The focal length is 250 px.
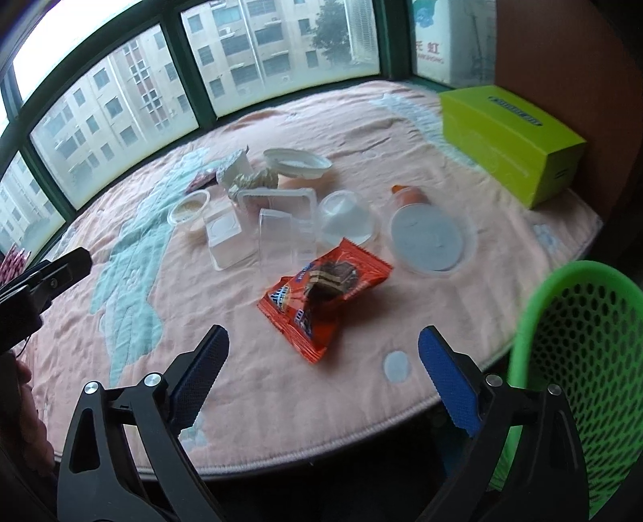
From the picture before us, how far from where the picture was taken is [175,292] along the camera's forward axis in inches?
9.87

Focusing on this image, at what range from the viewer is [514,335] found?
0.15 meters

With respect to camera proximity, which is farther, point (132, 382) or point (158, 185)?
point (158, 185)

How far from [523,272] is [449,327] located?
0.11 metres

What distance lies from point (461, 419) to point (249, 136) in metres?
0.58

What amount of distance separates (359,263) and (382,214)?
0.302 feet

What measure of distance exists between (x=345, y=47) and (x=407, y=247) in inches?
29.03

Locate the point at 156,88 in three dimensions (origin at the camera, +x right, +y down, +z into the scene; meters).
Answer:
(-0.463, -0.476, 0.443)

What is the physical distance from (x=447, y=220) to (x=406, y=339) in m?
0.14

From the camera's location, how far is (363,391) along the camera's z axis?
0.16 m

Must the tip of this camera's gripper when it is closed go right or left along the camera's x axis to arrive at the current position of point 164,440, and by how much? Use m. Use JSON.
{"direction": "left", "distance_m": 0.042}

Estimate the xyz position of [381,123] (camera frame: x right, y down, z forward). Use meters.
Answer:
(0.109, -0.257, 0.407)

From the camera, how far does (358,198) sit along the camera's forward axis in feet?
0.95

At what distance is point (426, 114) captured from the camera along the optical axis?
428 millimetres

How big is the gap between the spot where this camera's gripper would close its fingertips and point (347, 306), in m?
0.08

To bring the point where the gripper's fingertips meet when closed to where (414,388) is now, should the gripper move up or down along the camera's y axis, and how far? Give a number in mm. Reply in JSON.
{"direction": "down", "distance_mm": 58}

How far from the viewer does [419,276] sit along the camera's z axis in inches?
8.27

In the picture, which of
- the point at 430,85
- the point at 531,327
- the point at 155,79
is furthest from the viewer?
the point at 430,85

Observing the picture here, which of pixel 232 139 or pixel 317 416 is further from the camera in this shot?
pixel 232 139

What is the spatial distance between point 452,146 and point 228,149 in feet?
1.43

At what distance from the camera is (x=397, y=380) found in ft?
0.53

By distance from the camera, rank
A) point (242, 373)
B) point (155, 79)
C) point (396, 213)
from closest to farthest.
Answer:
point (242, 373)
point (396, 213)
point (155, 79)

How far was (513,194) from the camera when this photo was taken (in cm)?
25.1

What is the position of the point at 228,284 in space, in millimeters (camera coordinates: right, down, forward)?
(-100, 25, 245)

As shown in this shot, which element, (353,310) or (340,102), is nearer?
(353,310)

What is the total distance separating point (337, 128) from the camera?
1.396 ft

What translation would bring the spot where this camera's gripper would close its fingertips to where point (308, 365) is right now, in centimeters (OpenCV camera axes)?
(-1.3, 4.6, 5.2)
